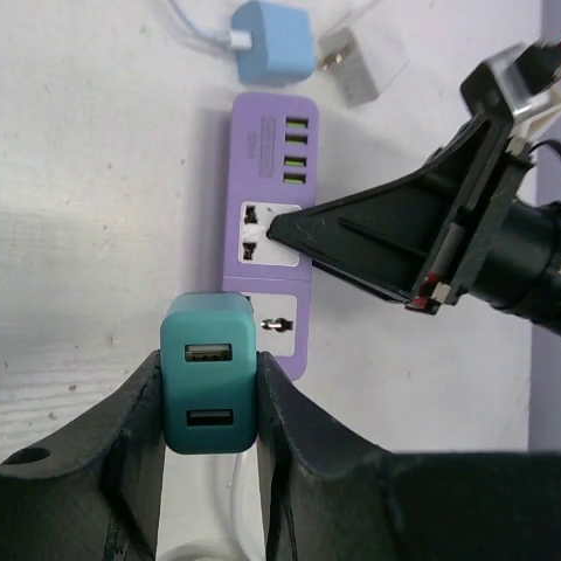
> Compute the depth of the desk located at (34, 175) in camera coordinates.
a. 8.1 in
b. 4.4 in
a.
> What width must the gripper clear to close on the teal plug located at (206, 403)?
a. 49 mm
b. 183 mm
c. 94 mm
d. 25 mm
d.
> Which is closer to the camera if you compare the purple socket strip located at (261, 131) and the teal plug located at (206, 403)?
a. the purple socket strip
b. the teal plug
b.
